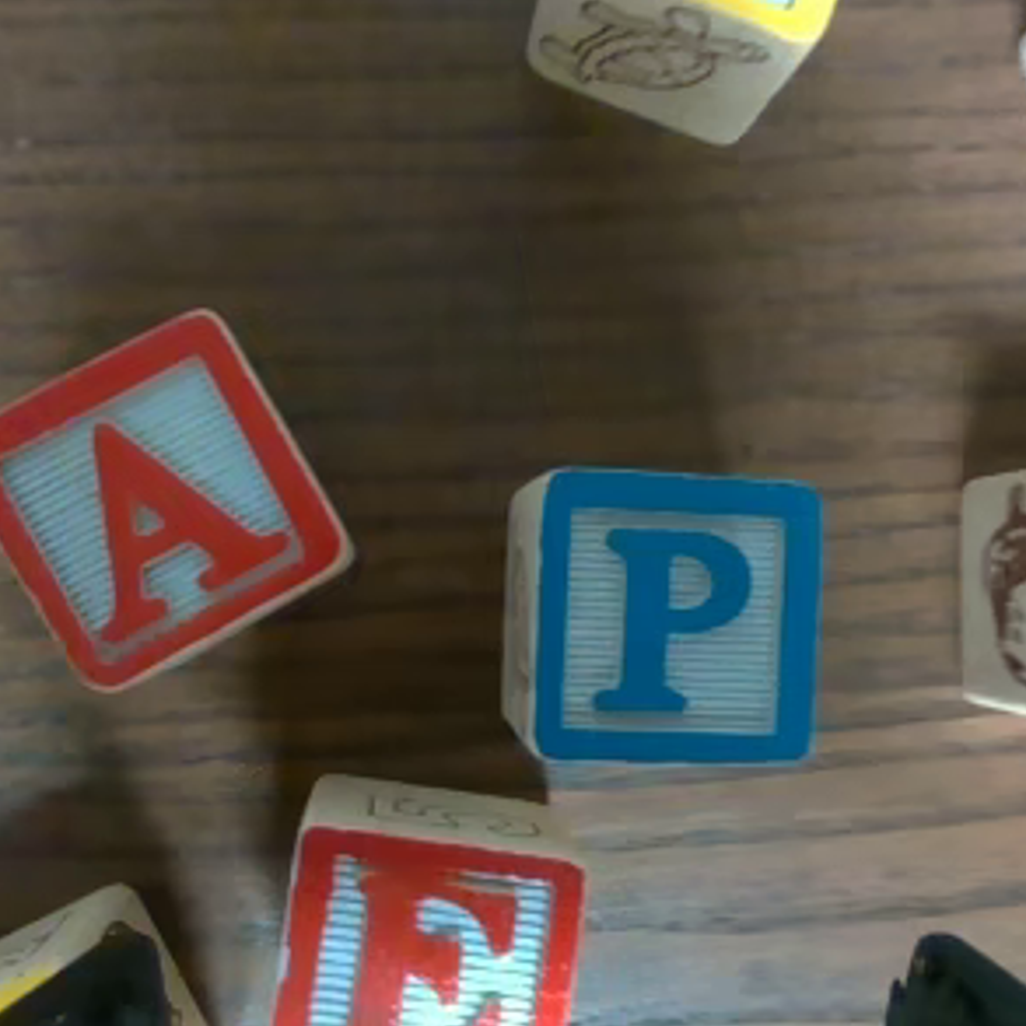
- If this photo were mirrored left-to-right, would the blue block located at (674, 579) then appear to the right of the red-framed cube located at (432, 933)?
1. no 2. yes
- 1
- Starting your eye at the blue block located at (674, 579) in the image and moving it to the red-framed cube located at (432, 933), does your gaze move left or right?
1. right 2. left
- 2
